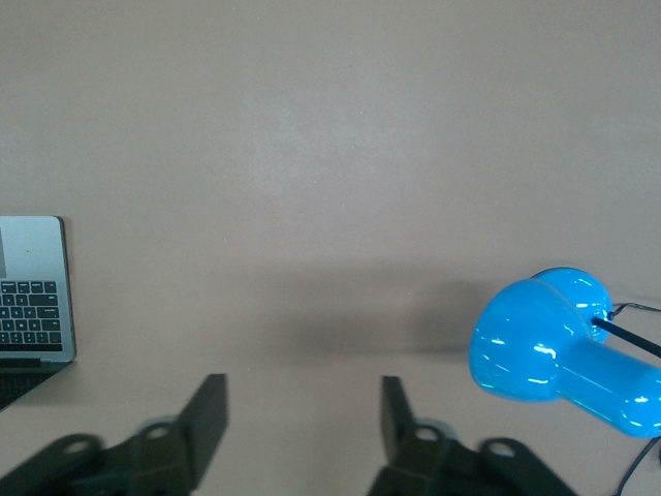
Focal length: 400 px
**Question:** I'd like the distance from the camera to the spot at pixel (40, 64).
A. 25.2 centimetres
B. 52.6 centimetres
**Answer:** B

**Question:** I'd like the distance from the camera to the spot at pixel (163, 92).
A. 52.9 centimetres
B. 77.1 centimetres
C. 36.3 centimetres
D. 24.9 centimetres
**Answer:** A

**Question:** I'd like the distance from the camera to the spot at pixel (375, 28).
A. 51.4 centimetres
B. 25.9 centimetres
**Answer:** A

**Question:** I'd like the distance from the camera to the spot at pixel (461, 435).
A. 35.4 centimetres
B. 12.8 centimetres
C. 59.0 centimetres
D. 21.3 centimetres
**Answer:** C

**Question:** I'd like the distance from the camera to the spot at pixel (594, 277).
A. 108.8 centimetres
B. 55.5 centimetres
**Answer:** B

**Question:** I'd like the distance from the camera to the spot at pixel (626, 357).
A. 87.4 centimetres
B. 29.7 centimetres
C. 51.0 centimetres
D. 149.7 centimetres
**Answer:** B

